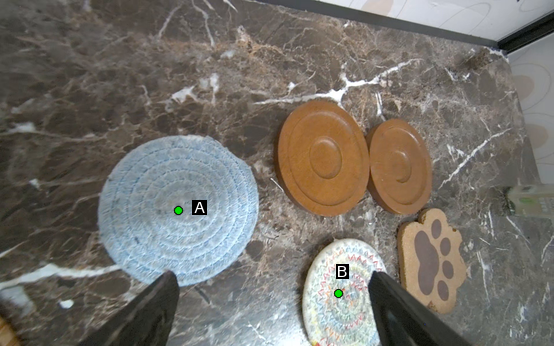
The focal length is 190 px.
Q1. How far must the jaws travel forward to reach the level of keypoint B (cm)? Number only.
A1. 5.4

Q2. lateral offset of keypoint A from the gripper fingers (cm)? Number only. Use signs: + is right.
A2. -6.9

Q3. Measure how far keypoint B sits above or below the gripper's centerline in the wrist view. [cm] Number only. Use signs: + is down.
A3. 8.9

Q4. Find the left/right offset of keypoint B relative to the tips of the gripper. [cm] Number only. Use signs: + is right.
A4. 6.2

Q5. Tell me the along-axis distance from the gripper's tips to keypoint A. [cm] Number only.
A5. 5.6

